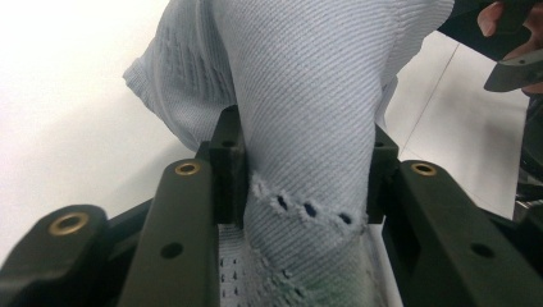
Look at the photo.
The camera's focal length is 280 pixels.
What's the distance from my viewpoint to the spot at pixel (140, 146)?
20.1 centimetres

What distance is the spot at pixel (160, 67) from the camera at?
11.1 centimetres

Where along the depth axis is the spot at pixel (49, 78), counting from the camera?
21.4 centimetres

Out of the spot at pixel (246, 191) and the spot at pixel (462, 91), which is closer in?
the spot at pixel (246, 191)

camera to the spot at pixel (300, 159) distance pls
7.1 centimetres

